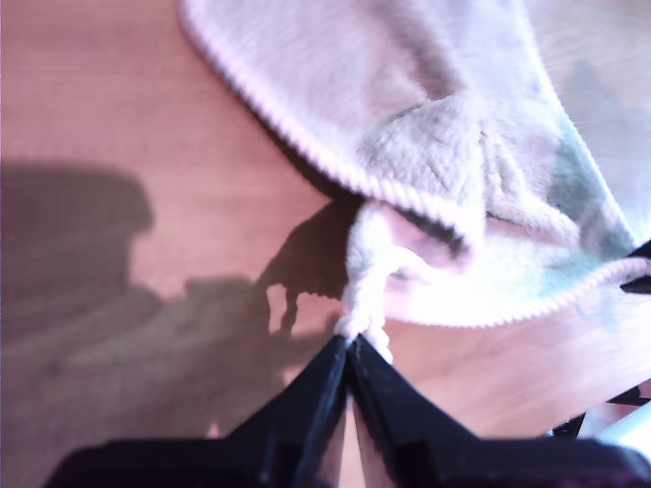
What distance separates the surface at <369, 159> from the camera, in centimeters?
about 23.7cm
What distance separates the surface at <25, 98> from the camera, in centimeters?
about 17.4cm
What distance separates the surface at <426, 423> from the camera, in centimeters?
about 8.3cm
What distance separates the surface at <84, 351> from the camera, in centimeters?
about 16.9cm
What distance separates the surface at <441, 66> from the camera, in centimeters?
about 28.0cm
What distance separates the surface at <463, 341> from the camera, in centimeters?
about 26.1cm
